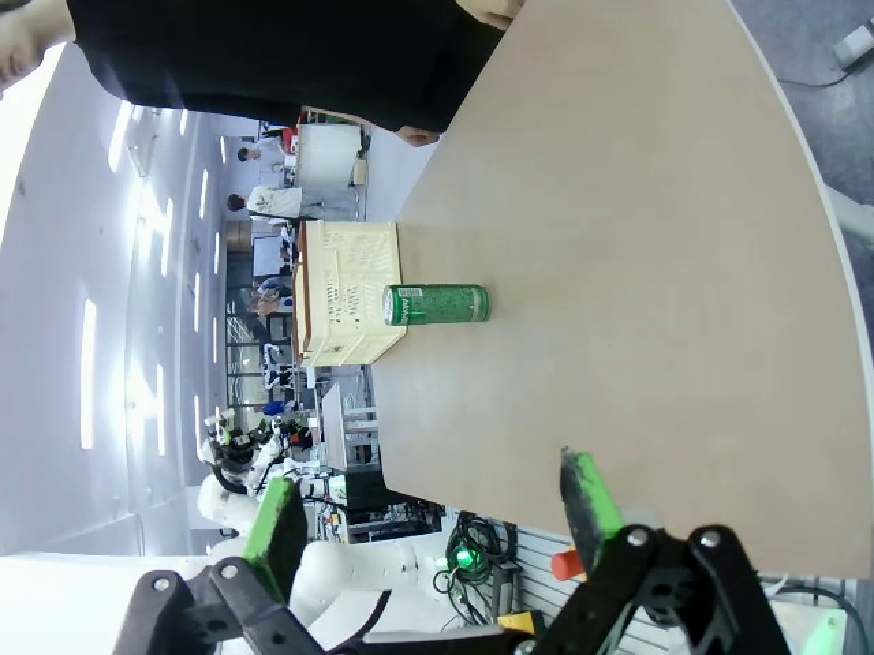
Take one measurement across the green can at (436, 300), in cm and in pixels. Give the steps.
Actual size ≈ 4.9 cm
Edge pixels: (436, 284), (437, 322)
Apparent size = √((437 − 436)² + (322 − 284)²) = 38 px
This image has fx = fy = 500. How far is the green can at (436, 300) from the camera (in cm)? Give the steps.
Distance = focal length × actual size ÷ apparent size = 500 × 4.9 ÷ 38 = 64.5 cm
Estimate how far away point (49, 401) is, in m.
2.43
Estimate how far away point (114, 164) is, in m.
3.62
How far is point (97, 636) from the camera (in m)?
1.23
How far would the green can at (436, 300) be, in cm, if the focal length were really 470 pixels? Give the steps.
Distance = focal length × actual size ÷ apparent size = 470 × 4.9 ÷ 38 = 60.6 cm
